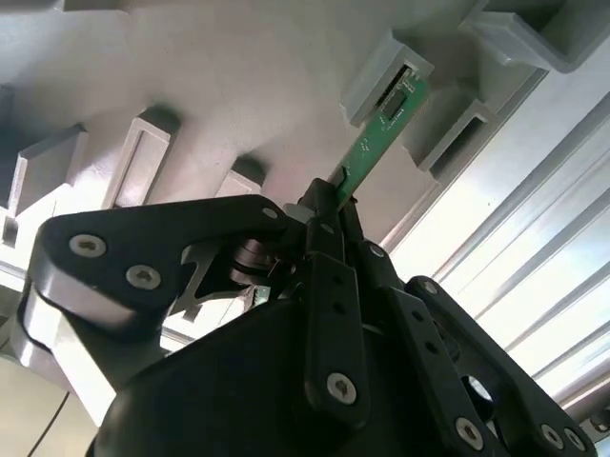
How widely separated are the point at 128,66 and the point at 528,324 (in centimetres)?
27.4

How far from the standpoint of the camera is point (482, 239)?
0.21 meters

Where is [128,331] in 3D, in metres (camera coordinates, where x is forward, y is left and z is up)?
(0.070, 0.033, -0.020)

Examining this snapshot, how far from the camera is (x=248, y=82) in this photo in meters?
0.17

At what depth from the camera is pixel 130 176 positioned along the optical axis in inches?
7.23

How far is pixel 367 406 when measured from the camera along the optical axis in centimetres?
6.5

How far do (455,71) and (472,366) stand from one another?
12.2cm

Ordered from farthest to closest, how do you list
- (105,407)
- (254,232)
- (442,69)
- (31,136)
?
(31,136) → (442,69) → (254,232) → (105,407)

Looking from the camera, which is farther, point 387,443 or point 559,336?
point 559,336

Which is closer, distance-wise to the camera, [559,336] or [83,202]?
[83,202]

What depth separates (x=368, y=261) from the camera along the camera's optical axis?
0.405 feet

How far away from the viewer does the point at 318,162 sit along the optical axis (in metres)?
0.18

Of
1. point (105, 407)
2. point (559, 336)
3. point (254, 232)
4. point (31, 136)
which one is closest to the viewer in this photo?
point (105, 407)

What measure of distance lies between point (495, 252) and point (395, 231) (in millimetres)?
61

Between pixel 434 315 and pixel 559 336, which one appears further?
pixel 559 336

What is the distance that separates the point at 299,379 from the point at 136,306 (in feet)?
0.11

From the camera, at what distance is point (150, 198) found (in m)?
0.20

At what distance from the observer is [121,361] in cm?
6.9

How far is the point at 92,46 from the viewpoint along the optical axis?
16.1cm

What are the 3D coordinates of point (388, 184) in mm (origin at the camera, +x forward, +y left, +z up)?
(191, -43, 21)

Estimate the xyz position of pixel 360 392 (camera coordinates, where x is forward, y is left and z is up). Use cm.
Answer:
(6.7, -1.0, -3.0)

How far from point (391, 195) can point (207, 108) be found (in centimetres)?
9.9

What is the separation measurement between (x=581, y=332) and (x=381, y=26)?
0.769ft
